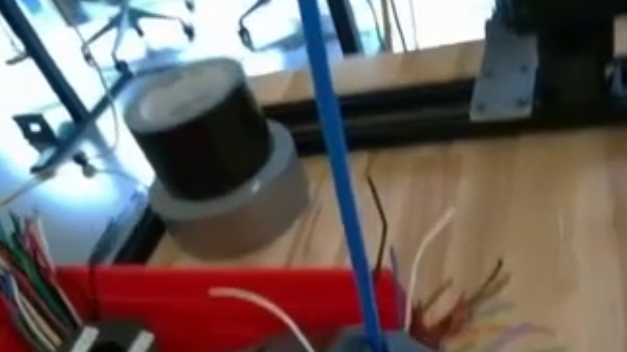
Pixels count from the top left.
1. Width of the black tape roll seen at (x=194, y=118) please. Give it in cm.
9.2
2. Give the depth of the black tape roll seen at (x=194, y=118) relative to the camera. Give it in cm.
44.4
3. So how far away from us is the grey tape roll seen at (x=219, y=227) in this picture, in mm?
485
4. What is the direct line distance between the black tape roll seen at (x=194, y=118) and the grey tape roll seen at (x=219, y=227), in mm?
86
